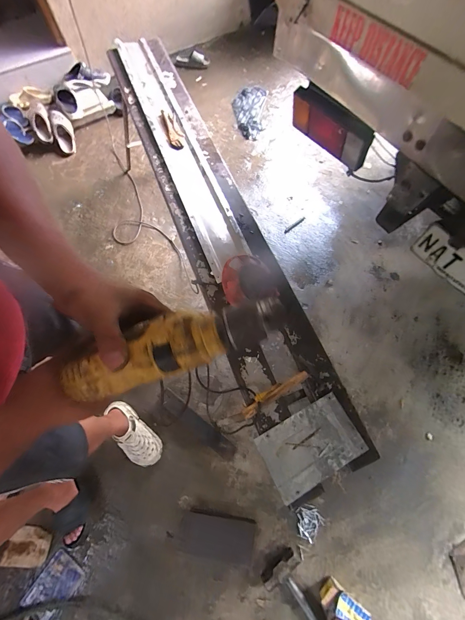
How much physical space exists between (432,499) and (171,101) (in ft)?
6.498

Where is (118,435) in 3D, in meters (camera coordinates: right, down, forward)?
(-0.452, 0.495, 1.052)

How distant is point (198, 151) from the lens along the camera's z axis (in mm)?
1060

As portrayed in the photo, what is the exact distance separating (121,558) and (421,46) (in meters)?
1.767

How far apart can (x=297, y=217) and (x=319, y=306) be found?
603 millimetres

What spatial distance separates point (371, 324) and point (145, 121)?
138.3 cm

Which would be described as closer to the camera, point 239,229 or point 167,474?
point 239,229

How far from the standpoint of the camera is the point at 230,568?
97.1cm

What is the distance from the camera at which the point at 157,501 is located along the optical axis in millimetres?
1055

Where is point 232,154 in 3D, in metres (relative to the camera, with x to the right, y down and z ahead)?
(-0.001, -1.049, 1.793)

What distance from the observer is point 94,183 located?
63.31 inches

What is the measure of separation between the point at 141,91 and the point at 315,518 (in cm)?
186.4

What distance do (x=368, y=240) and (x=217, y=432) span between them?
1.367 meters

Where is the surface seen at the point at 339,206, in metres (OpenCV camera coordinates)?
(0.686, -0.665, 1.716)

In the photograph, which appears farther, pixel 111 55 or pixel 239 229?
pixel 111 55

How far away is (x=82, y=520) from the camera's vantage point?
100.3 centimetres

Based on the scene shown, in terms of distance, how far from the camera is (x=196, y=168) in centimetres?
102.7

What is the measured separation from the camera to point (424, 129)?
666 millimetres

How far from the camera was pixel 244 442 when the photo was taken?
114.7 cm

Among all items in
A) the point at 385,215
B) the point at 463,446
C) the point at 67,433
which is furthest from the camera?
the point at 463,446

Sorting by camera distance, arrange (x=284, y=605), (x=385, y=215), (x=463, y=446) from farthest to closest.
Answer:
(x=463, y=446)
(x=284, y=605)
(x=385, y=215)

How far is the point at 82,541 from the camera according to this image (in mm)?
956
